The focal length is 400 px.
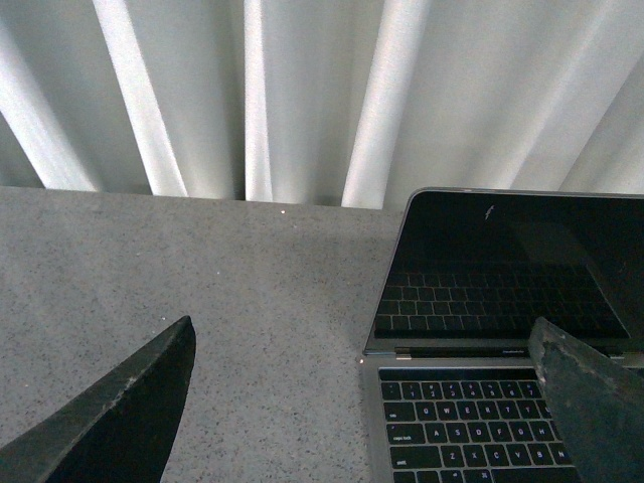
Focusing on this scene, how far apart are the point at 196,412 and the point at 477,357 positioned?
26.5 cm

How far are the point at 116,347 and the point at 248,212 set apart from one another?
22.3cm

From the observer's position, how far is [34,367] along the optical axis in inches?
13.86

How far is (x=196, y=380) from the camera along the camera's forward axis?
354 mm

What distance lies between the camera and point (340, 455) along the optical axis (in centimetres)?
32.0

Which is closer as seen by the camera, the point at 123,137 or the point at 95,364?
the point at 95,364

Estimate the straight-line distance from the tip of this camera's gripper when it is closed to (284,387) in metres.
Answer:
0.278

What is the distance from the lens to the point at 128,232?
0.477 m

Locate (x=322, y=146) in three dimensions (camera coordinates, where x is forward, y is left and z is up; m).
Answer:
(0.509, -0.001, 0.128)

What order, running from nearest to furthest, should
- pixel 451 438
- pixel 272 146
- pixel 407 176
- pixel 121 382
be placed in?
1. pixel 121 382
2. pixel 451 438
3. pixel 272 146
4. pixel 407 176

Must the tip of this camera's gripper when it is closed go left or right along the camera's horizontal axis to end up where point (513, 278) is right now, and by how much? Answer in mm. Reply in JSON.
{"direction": "right", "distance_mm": 136}

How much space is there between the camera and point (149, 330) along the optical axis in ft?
1.267

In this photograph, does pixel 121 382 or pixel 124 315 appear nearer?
pixel 121 382

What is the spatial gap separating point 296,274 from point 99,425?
38.8 cm

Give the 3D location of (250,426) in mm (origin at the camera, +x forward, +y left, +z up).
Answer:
(331, 59, -148)

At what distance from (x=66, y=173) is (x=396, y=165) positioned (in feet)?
1.384

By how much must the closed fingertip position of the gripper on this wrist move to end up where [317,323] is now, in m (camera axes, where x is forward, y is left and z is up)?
(0.306, 0.013, -0.056)

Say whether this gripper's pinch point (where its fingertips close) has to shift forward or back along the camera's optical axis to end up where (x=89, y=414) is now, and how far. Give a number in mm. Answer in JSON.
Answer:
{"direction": "back", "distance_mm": 36}

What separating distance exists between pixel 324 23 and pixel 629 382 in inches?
16.18

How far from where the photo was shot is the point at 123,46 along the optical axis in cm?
38.1

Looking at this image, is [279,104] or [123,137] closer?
[279,104]

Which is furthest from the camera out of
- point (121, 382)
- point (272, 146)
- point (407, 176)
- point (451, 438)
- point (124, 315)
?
point (407, 176)

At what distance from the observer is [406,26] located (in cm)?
35.7

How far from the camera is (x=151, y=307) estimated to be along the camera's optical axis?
40.5cm

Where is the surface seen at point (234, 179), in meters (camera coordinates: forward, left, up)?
(0.540, 0.117, 0.091)

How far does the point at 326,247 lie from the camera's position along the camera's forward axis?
48.6cm

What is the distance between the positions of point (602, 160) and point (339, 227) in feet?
1.196
